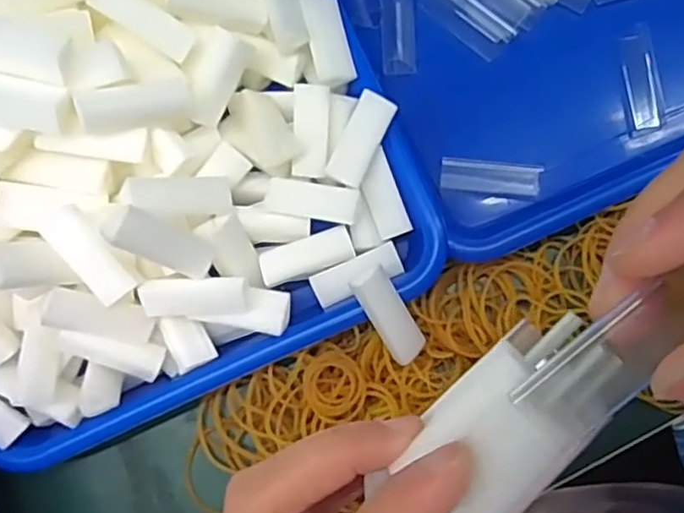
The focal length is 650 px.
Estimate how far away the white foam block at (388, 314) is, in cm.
30.8
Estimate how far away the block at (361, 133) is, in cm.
32.0
